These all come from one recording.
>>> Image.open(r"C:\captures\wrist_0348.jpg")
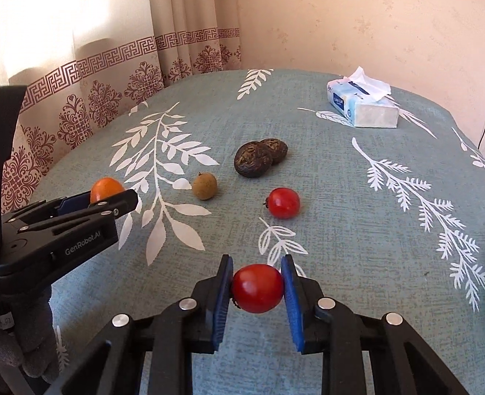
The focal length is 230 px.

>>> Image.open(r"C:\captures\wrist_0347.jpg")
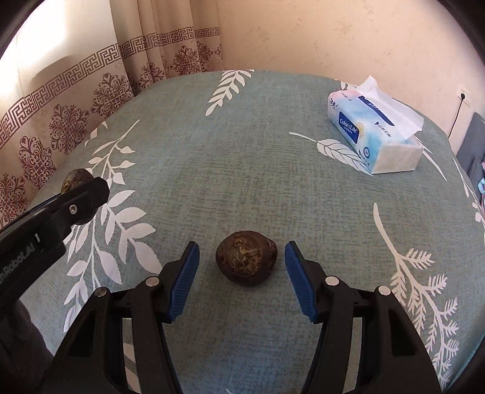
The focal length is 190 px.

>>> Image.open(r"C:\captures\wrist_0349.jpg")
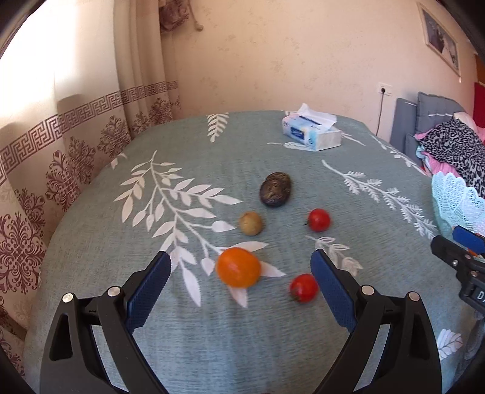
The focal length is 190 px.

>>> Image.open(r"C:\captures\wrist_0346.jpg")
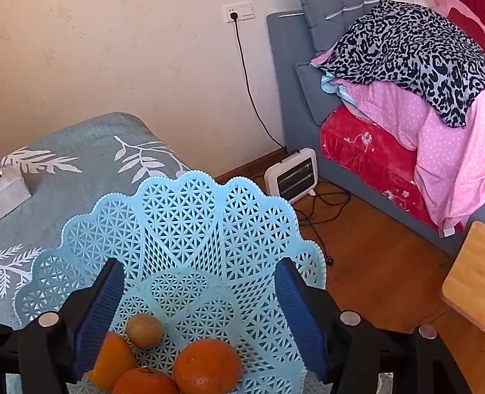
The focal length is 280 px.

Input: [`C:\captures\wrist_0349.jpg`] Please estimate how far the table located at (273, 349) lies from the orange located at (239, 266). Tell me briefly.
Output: Looks like 8.1 cm.
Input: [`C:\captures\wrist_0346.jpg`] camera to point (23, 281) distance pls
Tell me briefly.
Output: Roughly 23.2 cm from the viewpoint.
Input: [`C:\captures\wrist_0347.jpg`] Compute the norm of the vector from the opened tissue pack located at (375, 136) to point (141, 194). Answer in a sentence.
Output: It comes to 25.2 cm.
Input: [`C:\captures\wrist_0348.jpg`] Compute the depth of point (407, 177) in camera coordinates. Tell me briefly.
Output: Approximately 22.4 cm.
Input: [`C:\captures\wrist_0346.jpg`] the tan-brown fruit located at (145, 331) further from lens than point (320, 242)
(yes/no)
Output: no
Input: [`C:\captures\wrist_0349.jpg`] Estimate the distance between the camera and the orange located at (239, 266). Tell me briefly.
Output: Maybe 15.5 cm.
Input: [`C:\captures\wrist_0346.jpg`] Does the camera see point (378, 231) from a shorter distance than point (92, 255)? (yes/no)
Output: no
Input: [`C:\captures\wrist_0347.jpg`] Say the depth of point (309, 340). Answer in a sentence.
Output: The camera is 9.2 cm from point (309, 340).
